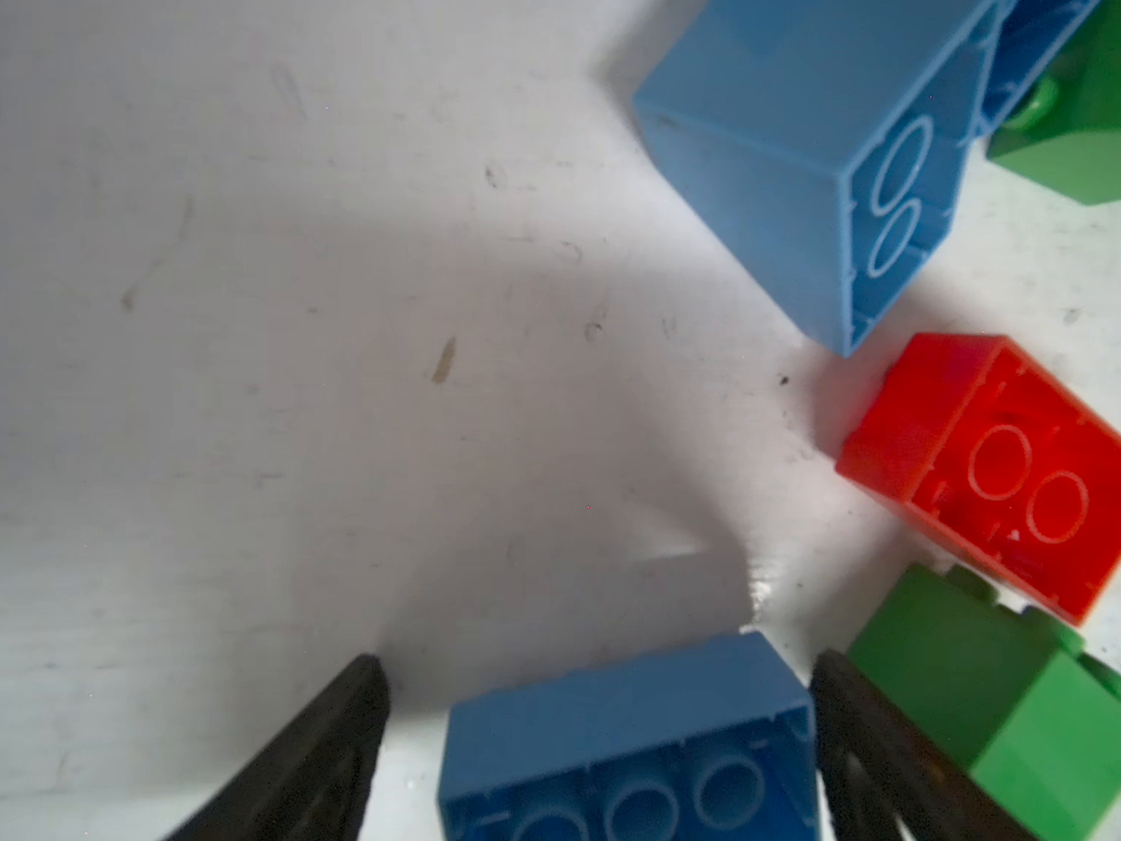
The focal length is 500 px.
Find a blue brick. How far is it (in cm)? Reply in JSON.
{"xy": [717, 711], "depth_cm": 8.8}
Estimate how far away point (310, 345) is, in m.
0.087
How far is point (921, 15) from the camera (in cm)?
6.2
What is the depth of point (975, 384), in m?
0.083
